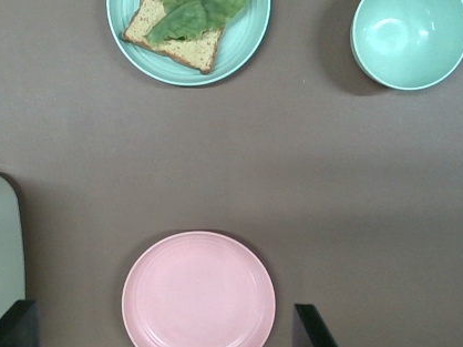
Going sideways, which direction moves the gripper toward the blue plate at (243, 34): right or left?
right
Based on this camera view, which vertical direction (down or up) decreases the gripper's distance from the blue plate at (243, 34)?
up
Could you work out how the blue plate at (243, 34) must move to reach the pink plate at (198, 293), in terms of the camera's left/right, up/down and forward/back? (in centimetres)
left by 5.5, then down by 33.1, then forward by 3.8
